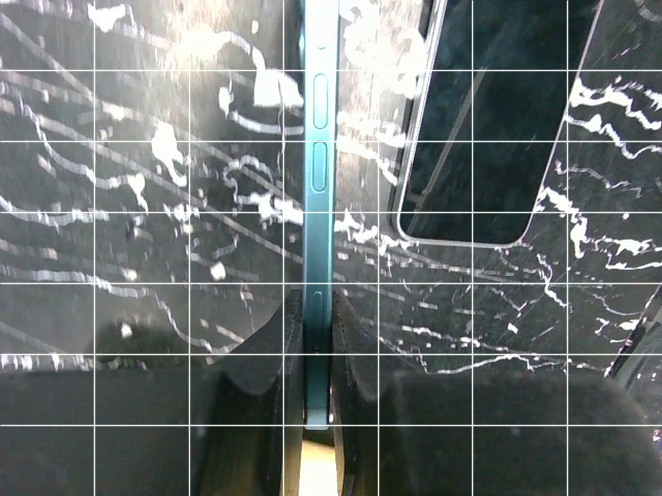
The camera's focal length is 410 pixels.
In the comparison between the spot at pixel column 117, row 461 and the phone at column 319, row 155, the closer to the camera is the spot at pixel column 117, row 461.
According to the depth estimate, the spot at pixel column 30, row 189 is fifteen centimetres from the camera.
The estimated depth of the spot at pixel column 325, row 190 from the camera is ten centimetres.
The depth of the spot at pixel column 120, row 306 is seventeen centimetres.
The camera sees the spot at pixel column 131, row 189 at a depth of sixteen centimetres.
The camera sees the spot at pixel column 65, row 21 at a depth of fourteen centimetres.
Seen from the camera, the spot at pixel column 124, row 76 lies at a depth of fifteen centimetres.
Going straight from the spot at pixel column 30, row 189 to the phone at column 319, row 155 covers twelve centimetres.
